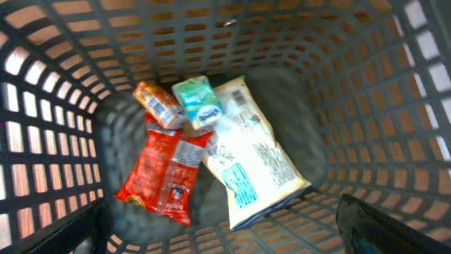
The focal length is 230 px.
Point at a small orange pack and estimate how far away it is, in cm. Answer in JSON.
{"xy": [158, 104], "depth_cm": 31.2}
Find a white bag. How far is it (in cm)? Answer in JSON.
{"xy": [254, 155], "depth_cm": 33.8}
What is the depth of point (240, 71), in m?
0.40
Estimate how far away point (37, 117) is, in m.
0.22
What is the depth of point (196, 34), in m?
0.27
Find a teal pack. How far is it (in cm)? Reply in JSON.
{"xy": [197, 102], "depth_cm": 32.4}
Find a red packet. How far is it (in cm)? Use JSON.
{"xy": [163, 169], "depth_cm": 31.0}
